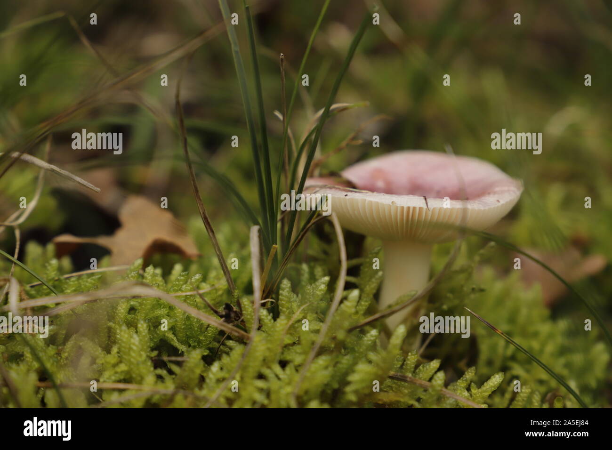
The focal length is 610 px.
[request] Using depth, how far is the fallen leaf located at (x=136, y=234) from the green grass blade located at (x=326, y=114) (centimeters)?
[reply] The fallen leaf located at (x=136, y=234) and the green grass blade located at (x=326, y=114) sit about 9.0 centimeters from each other.
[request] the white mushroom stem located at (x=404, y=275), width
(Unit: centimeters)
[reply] The width across the white mushroom stem located at (x=404, y=275) works out to 1.4 centimeters.
